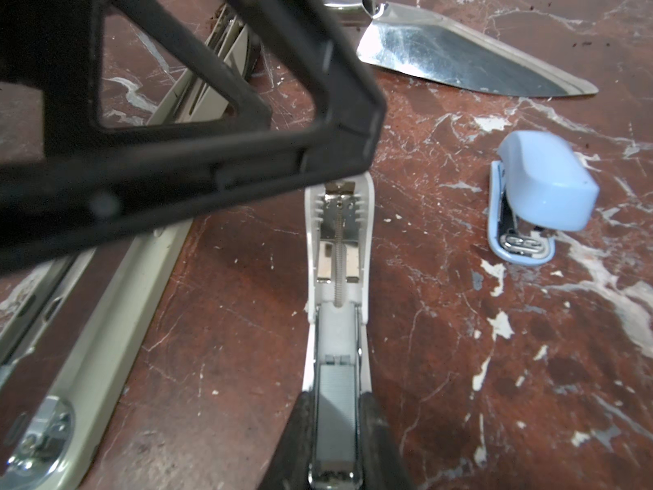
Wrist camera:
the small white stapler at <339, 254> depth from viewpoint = 4.3 inches.
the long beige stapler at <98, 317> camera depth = 4.5 inches.
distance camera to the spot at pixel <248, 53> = 8.3 inches.
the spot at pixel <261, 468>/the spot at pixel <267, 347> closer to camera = The spot at pixel <261, 468>.
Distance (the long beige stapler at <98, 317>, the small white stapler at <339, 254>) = 4.0 inches.
